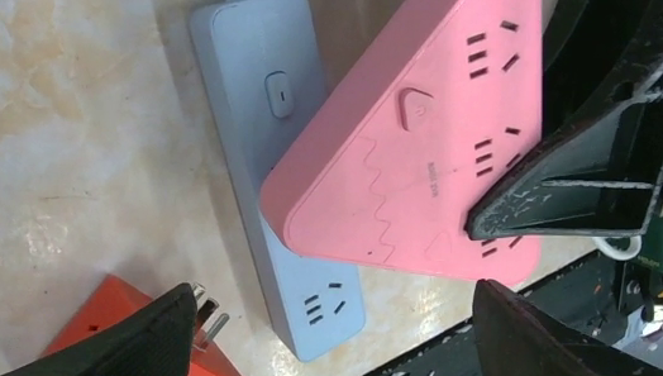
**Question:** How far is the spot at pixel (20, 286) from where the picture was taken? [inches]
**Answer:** About 8.5 inches

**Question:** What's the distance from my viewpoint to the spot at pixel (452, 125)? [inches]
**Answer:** About 8.2 inches

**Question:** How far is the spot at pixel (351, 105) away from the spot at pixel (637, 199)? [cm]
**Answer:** About 13.3 centimeters

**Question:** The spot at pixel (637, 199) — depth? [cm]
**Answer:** About 23.3 centimeters

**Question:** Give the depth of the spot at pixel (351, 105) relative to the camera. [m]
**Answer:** About 0.203 meters

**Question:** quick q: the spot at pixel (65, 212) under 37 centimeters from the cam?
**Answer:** Yes

